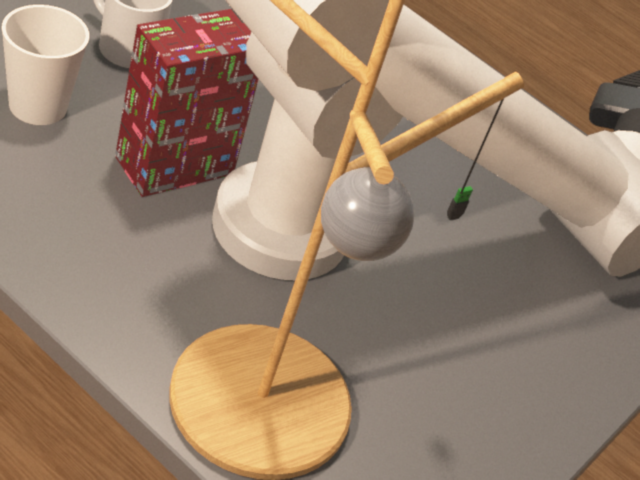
- Estimate the ball at (367,215)'s real width, not how big it looks in the image.
- 2.2 inches.
- What gripper opening do I need for the box at (185,101)?
- 4.7 inches.
- What depth would a depth sensor at the camera report for the plug at (459,204)?
- 38.5 inches.
- How long is the box at (185,101), as best you can tell?
- 6.9 inches.
- Of the box at (185,101) and the ball at (367,215), which lies nearer to the camera?
- The ball.
